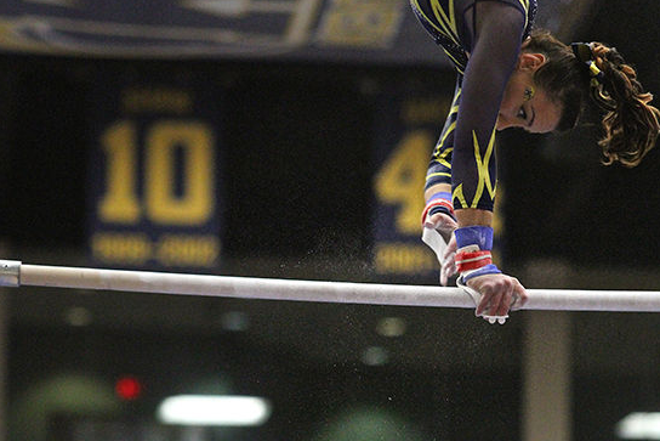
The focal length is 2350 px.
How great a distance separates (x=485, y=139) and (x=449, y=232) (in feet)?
2.44

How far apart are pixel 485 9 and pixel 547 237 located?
32.0 ft

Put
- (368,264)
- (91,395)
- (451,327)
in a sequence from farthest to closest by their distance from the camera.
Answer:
(91,395) → (368,264) → (451,327)

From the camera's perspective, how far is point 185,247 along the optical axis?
13814 millimetres

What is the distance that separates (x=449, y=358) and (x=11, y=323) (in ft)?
14.4

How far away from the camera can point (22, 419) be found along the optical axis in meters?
16.0

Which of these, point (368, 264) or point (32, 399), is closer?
point (368, 264)

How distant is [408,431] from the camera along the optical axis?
49.5ft

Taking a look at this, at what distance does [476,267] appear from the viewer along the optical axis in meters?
5.29

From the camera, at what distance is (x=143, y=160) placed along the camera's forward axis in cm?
1399

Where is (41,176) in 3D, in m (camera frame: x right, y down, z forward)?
(-1.77, -0.27, 14.47)

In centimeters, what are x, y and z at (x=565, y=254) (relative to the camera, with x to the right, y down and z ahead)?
(147, 21, 1469)

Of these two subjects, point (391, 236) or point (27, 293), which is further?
point (27, 293)

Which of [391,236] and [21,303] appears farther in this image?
[21,303]

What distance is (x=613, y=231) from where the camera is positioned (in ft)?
47.3

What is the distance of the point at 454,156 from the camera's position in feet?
17.5

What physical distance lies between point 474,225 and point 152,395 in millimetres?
10858

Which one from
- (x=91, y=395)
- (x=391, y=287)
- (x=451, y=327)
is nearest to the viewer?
(x=391, y=287)

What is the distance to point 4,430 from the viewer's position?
50.8 feet

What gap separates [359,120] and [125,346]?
3.19m

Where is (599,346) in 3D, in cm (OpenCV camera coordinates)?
(179, 84, 1558)

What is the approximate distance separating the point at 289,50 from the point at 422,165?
1039mm

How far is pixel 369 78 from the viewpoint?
13959 mm
